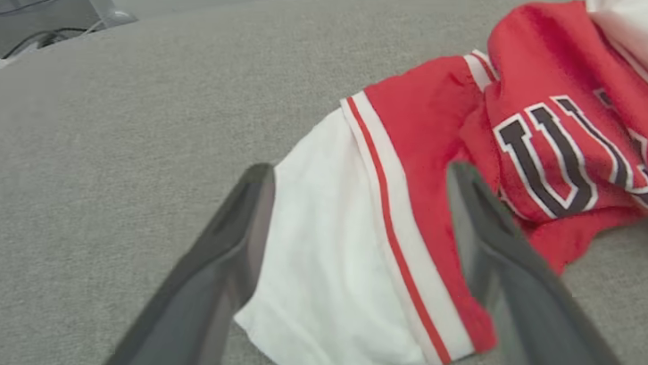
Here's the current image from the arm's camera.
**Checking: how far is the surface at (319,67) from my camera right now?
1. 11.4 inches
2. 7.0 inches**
1.

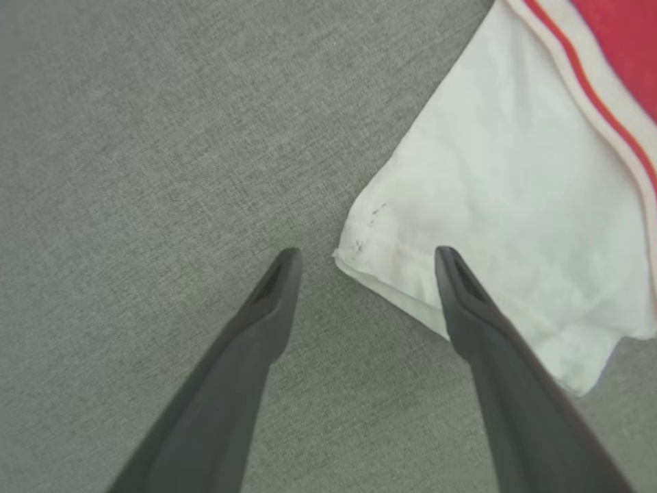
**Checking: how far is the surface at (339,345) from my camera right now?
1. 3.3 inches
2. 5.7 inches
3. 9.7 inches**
2.

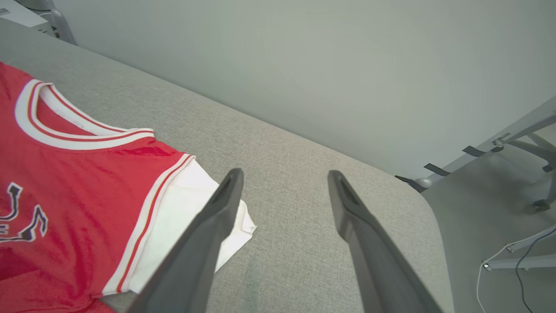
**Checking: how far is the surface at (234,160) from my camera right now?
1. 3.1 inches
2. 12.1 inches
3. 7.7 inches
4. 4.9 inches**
2.

